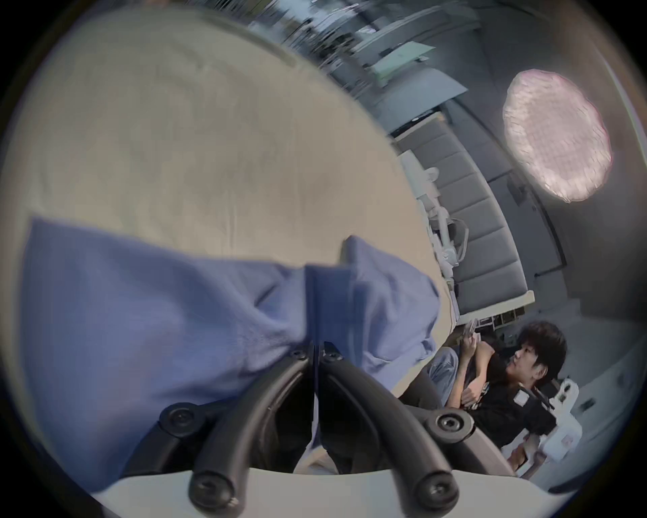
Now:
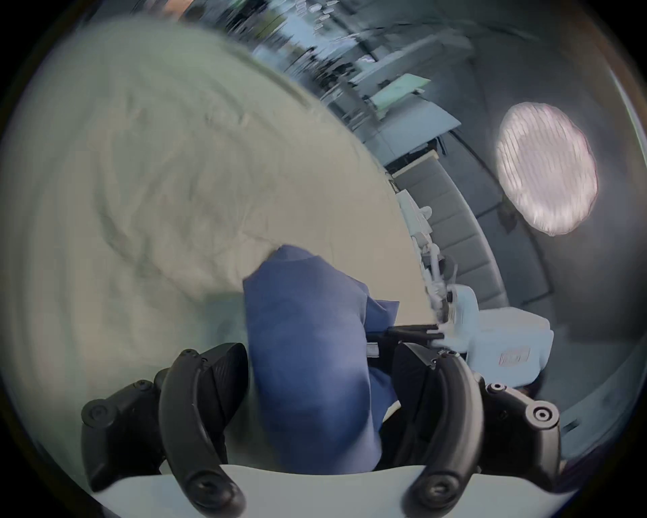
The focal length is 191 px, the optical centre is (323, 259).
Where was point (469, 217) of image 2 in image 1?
[479, 179]
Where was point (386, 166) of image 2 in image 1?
[391, 133]
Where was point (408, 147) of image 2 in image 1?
[413, 114]
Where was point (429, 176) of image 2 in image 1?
[435, 137]
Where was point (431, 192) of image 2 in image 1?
[437, 153]
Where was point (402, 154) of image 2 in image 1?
[406, 122]
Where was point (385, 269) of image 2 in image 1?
[380, 220]
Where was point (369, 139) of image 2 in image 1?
[371, 107]
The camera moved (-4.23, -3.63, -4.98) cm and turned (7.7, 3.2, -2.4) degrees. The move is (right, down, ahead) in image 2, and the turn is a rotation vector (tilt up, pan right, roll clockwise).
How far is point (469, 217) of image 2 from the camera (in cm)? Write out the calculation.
In image 1: (479, 179)
Lens distortion: too large to triangulate
Estimated depth ~ 82.2 cm
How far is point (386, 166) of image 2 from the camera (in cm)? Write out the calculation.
In image 1: (391, 133)
Lens distortion: too large to triangulate
Estimated depth ~ 266.9 cm
